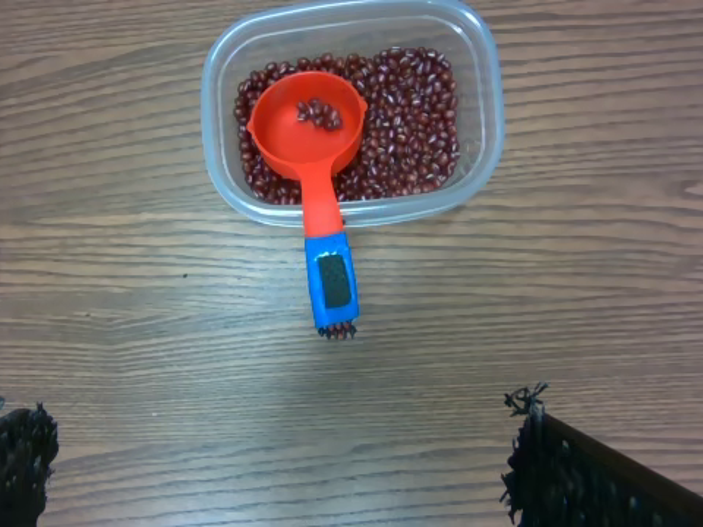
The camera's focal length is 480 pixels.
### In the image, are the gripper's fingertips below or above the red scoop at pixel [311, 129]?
In the image, the gripper's fingertips are below the red scoop at pixel [311, 129].

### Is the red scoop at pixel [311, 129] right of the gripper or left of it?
The red scoop at pixel [311, 129] is positioned to the gripper's right.

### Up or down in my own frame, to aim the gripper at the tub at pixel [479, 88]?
In gripper coordinates, pointing straight at the tub at pixel [479, 88] requires the gripper to move up.

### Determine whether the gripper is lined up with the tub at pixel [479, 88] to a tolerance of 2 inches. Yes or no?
no

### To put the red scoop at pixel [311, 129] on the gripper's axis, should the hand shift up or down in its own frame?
In gripper coordinates, the vertical direction toward the red scoop at pixel [311, 129] is up.

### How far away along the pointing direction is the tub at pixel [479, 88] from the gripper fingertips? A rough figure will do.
The fingertips would draw level with the tub at pixel [479, 88] after a forward move of 20 centimeters.

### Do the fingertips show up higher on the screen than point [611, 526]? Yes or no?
Yes.

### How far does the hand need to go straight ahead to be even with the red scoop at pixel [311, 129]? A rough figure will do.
Projected onto the approach axis, the distance from the fingertips to the red scoop at pixel [311, 129] comes to 23 centimeters.

